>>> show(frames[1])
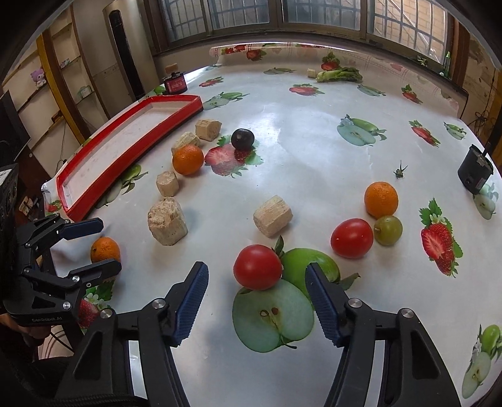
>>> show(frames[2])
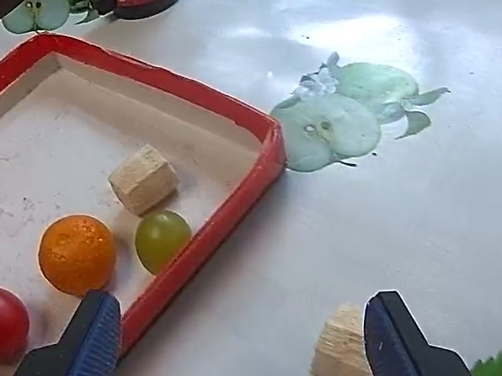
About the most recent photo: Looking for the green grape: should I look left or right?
left
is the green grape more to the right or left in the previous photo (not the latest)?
right
